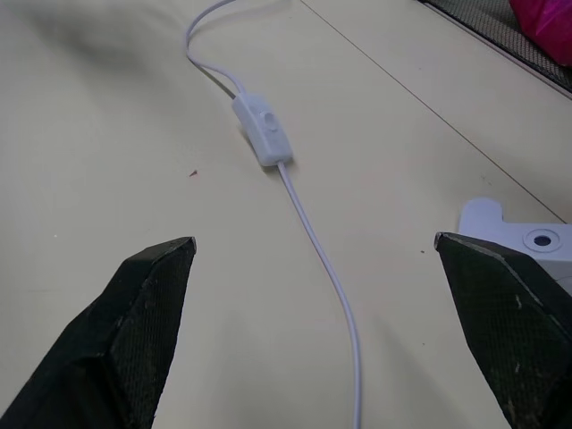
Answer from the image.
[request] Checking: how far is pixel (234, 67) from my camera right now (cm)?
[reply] Roughly 33.3 centimeters
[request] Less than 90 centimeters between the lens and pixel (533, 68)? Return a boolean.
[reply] True
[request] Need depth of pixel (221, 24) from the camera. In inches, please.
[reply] Roughly 14.8 inches
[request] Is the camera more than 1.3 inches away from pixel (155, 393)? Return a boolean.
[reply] True
